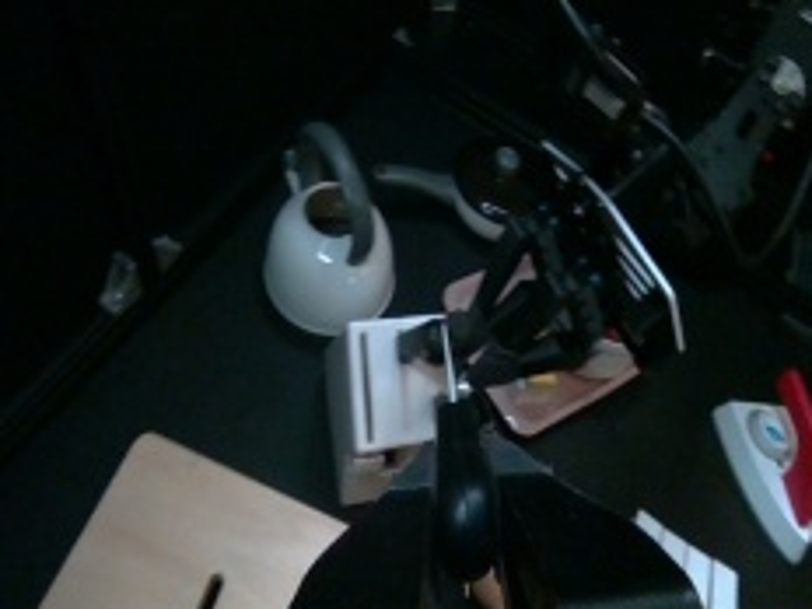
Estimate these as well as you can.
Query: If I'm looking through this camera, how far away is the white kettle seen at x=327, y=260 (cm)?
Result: ~48.0 centimeters
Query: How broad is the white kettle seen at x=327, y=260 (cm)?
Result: ~10.1 centimeters
